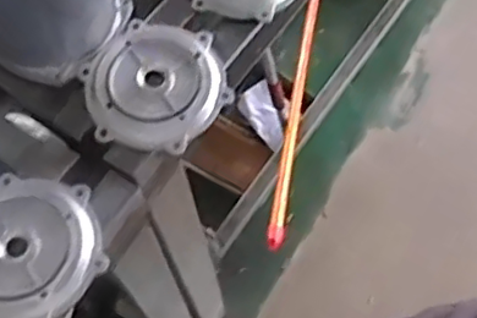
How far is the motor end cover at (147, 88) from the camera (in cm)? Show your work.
Opposite edges: (83, 88), (227, 88)
Real size ≈ 13.4 cm
Size in the image = 227 - 83 = 144 px
Focal length ≈ 720 px
Distance from the camera = focal length × real size / size in the image = 720 × 13.4 / 144 = 67.0 cm
